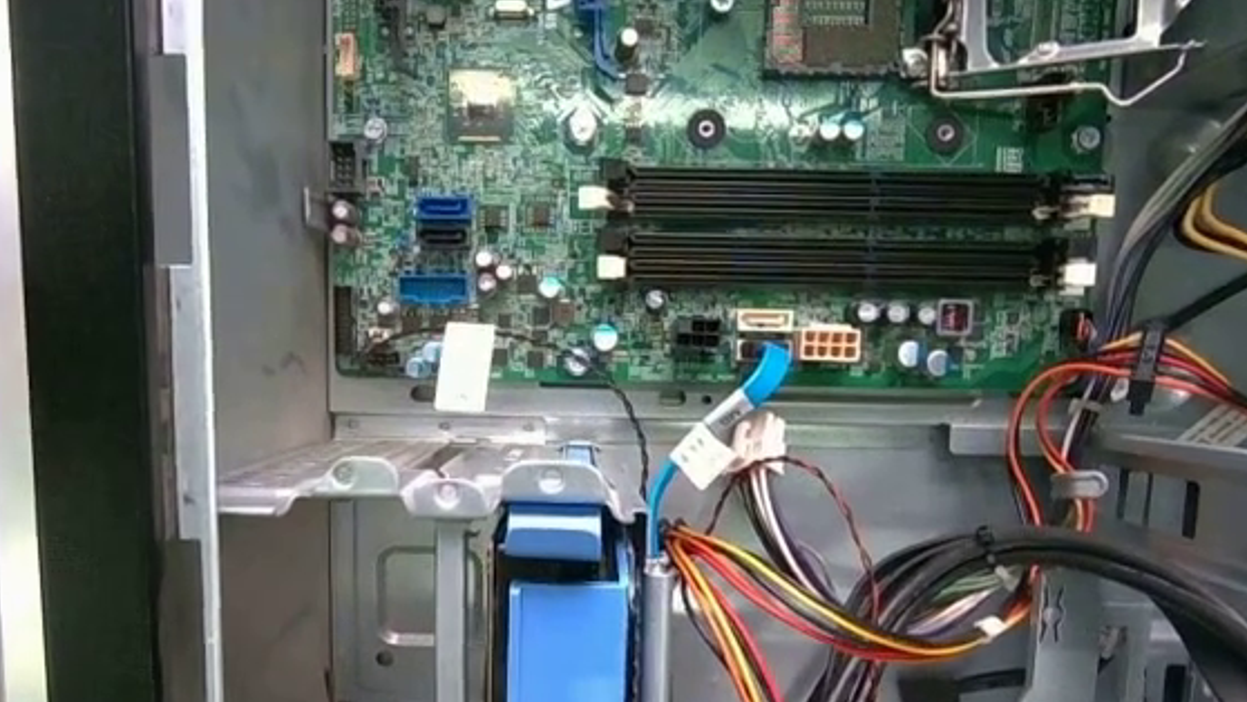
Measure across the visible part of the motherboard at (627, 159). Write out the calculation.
True span ≈ 24.1 cm
Opposite edges: (331, 159), (1100, 159)
Span in the image = 1100 - 331 = 769 px
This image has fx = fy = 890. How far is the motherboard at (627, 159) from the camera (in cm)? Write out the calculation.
Depth = focal length * true span / span in the image = 890 * 24.1 / 769 = 27.9 cm
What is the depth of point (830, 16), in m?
0.272
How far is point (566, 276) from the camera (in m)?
0.284
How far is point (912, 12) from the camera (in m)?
0.270
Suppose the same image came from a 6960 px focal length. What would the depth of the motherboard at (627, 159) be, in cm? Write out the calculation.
Depth = focal length * true span / span in the image = 6960 * 24.1 / 769 = 218.1 cm
